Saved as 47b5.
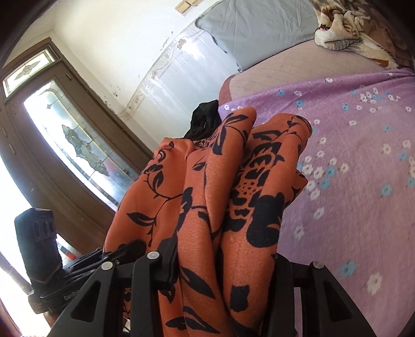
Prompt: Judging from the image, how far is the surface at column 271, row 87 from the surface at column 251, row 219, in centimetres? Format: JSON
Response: {"value_cm": 51.3}

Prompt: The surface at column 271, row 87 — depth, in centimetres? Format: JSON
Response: {"value_cm": 42.7}

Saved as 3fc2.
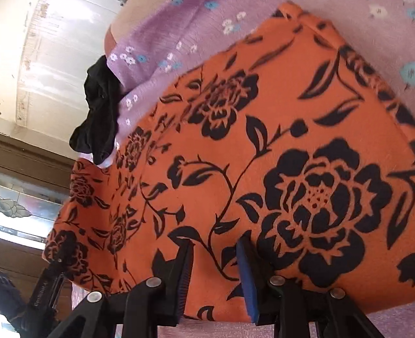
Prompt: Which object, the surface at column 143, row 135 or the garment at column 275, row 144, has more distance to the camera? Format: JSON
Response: {"value": "surface at column 143, row 135"}

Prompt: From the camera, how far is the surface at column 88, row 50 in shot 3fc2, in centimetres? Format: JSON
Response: {"value_cm": 141.7}

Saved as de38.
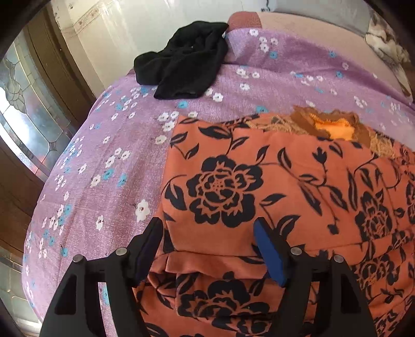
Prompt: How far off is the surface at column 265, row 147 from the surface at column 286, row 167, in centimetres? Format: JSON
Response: {"value_cm": 3.4}

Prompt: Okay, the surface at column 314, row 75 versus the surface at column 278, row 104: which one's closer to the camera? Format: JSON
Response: {"value": "surface at column 278, row 104"}

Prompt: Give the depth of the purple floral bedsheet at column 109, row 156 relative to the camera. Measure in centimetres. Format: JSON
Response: {"value_cm": 25.2}

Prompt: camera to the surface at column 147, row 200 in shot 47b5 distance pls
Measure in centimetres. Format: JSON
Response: {"value_cm": 17.4}

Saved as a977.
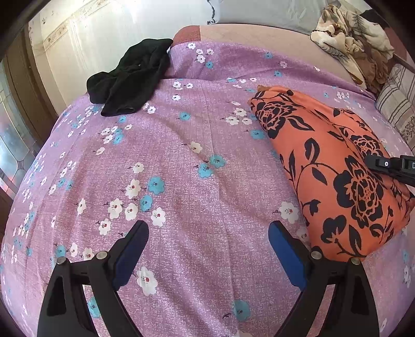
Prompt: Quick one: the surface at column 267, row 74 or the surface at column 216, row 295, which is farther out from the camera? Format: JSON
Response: {"value": "surface at column 267, row 74"}

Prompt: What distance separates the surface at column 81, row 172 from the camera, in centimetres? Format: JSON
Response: {"value_cm": 20.8}

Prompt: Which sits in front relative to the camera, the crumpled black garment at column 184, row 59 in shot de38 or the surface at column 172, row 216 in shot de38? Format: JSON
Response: {"value": "surface at column 172, row 216 in shot de38"}

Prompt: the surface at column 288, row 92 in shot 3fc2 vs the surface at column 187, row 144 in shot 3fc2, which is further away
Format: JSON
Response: {"value": "surface at column 187, row 144 in shot 3fc2"}

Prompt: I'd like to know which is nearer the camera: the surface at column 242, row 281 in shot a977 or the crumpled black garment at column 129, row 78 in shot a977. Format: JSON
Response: {"value": "surface at column 242, row 281 in shot a977"}

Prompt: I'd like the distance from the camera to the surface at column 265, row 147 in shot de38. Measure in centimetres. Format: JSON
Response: {"value_cm": 16.5}

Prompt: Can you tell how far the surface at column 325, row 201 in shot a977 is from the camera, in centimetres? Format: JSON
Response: {"value_cm": 10.0}

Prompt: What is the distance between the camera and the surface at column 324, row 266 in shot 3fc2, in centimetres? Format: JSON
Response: {"value_cm": 7.1}

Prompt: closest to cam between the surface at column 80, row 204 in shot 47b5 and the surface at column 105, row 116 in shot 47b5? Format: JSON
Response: {"value": "surface at column 80, row 204 in shot 47b5"}

